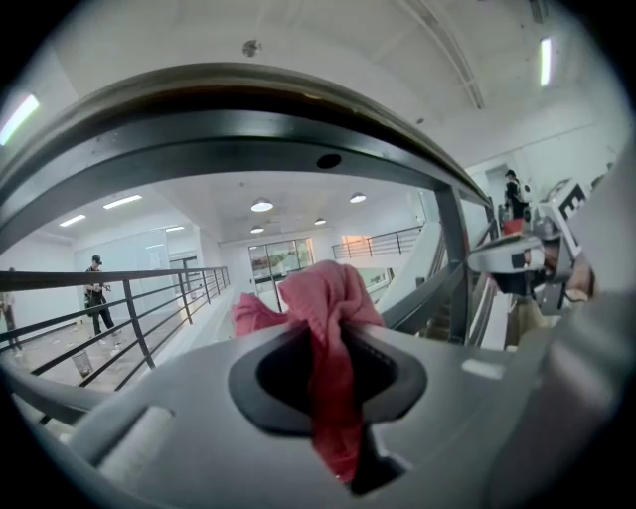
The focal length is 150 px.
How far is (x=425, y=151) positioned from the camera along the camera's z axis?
15.2 cm

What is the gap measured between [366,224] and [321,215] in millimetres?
1916

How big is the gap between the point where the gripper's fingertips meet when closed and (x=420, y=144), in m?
0.220

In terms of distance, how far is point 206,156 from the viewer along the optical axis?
0.067 meters

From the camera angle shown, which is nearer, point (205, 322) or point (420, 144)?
point (420, 144)

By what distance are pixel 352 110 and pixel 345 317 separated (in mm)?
159

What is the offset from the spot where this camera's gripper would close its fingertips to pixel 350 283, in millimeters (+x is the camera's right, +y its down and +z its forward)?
(17, -24, 6)

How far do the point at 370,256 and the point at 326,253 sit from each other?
249.3 centimetres

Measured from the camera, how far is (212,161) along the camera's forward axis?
0.072 m

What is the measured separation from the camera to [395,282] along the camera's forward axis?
2.281m

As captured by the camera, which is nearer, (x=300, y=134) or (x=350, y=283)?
(x=300, y=134)

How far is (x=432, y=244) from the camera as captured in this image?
2.949 meters

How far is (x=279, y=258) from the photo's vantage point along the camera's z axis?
725.0 centimetres

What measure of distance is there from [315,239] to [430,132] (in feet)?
20.757

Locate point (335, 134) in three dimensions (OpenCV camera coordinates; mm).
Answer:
(11, -79, 90)

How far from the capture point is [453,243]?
242 mm

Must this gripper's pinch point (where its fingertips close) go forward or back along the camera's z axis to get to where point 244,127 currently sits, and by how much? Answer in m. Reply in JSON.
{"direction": "back", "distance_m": 0.047}

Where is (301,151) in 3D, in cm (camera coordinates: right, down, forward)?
(-1.2, -6.4, 9.0)

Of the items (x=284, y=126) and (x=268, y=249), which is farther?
(x=268, y=249)

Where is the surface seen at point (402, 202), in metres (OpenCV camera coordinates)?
(2.876, -1.560, 4.663)

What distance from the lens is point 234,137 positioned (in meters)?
0.065

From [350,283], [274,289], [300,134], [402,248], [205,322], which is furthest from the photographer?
[274,289]

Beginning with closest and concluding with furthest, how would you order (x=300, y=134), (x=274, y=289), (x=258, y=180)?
(x=300, y=134) < (x=258, y=180) < (x=274, y=289)

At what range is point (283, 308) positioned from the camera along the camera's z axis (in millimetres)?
7037

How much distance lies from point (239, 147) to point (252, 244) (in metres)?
7.178

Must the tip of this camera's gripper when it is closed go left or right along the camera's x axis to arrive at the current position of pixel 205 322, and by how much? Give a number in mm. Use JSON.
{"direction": "left", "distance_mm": 1732}

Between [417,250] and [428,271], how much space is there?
21.99 inches
